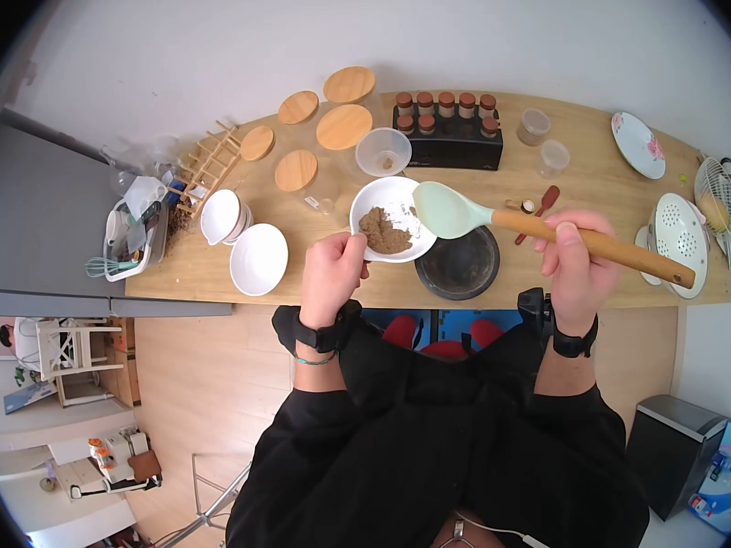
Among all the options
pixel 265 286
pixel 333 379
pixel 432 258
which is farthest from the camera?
pixel 265 286

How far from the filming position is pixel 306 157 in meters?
0.475

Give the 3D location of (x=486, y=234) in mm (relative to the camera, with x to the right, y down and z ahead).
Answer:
(192, -64, 416)

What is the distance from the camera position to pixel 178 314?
1.652 metres

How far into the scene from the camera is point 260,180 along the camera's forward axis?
2.095 feet

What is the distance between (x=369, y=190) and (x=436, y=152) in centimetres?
23.9

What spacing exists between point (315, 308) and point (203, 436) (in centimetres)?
221.1

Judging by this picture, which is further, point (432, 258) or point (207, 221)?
point (207, 221)

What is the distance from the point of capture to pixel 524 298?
25.7cm

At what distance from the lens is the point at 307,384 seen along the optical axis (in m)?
0.334

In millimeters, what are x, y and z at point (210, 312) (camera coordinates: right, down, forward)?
(-977, 230, 1562)

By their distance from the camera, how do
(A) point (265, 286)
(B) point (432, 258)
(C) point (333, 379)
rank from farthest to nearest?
(A) point (265, 286) > (B) point (432, 258) > (C) point (333, 379)

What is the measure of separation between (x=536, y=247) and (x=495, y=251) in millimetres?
216

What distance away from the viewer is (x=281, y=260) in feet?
1.722

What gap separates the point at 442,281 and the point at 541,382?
0.783 ft

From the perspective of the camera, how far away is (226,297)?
62.5cm

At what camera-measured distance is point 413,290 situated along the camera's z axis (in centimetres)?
53.7

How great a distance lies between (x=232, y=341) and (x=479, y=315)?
4.533ft

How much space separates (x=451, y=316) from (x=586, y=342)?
88.1cm

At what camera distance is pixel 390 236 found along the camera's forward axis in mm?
367

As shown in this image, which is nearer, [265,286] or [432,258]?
[432,258]

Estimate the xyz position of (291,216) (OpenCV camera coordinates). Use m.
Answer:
(-0.164, -0.127, 0.596)
